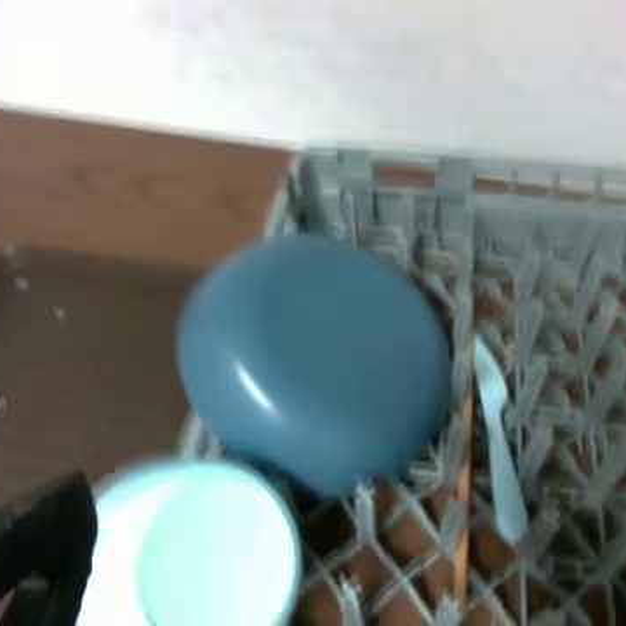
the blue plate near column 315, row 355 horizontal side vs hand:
left
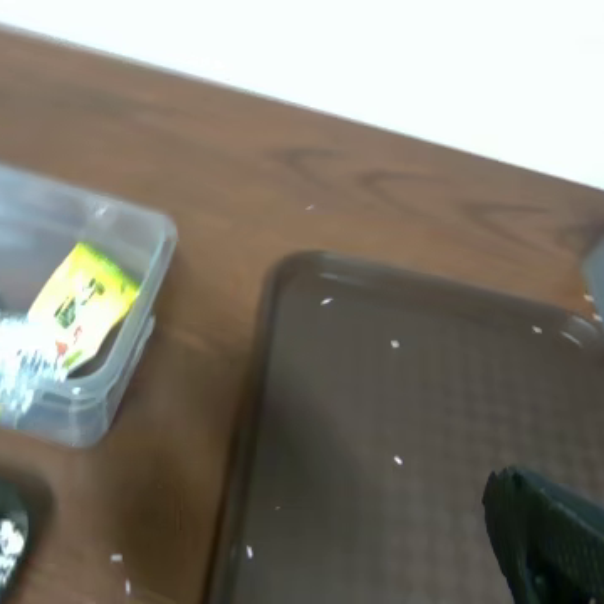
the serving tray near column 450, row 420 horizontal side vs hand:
right
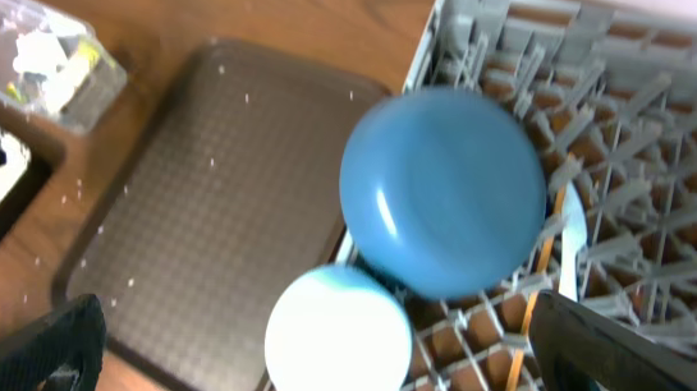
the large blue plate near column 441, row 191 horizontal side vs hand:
right
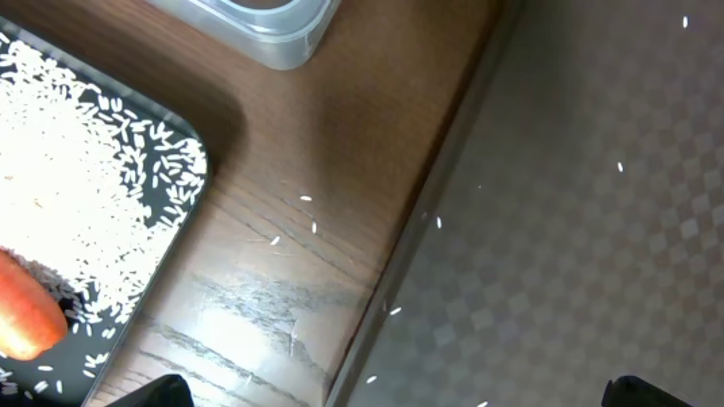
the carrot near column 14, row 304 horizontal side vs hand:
left
